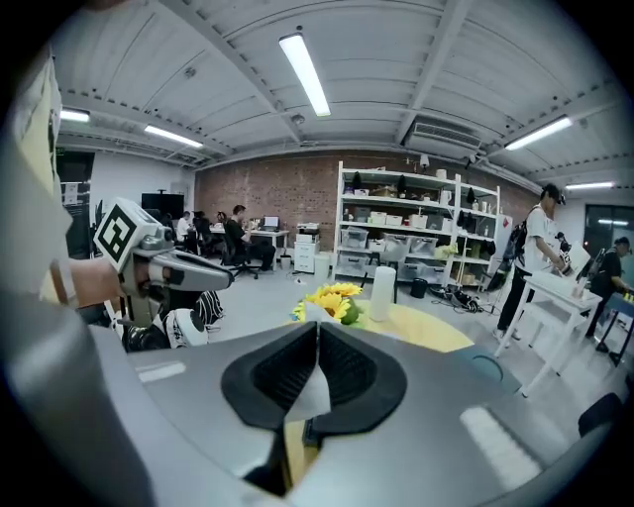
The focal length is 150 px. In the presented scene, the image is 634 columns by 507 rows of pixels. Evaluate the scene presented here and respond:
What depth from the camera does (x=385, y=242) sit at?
2242 mm

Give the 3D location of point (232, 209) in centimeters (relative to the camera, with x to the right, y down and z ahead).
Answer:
(-232.0, -108.4, 358.0)

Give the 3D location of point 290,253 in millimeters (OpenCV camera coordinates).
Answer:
(-640, 83, 3272)

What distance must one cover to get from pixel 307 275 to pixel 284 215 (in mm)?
1464

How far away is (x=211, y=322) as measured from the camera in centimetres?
120.4

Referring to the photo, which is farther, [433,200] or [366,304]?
[433,200]

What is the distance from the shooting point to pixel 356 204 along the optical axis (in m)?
2.797

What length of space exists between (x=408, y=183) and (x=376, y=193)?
664 mm

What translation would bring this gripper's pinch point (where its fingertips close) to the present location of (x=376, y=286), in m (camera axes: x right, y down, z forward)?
(0.185, 0.061, 0.336)

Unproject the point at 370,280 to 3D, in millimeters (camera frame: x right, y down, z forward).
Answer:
(938, 559, 2634)

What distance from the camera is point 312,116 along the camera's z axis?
2.127 metres

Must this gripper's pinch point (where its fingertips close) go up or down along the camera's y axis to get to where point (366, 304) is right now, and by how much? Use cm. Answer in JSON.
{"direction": "down", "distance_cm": 15.9}

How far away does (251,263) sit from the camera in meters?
2.983

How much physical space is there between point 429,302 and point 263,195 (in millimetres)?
3890

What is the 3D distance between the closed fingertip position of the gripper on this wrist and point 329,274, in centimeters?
271.8

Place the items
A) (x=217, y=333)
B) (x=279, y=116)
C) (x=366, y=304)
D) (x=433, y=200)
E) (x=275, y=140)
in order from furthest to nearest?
(x=275, y=140), (x=433, y=200), (x=279, y=116), (x=217, y=333), (x=366, y=304)

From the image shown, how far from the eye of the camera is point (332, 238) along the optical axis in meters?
3.084

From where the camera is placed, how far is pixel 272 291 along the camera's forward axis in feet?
6.856

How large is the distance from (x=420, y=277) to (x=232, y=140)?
15.806 ft

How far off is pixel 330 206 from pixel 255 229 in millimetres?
1736

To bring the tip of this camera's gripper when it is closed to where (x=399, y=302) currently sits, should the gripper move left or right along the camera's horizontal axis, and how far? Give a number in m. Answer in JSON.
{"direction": "right", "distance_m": 1.139}

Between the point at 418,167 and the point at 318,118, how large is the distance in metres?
2.022

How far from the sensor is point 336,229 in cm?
243.3

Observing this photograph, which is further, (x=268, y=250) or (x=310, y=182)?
(x=310, y=182)

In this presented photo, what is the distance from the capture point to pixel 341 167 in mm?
2232

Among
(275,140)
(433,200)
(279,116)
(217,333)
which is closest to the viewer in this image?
(217,333)

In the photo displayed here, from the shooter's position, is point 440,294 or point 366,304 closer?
point 366,304
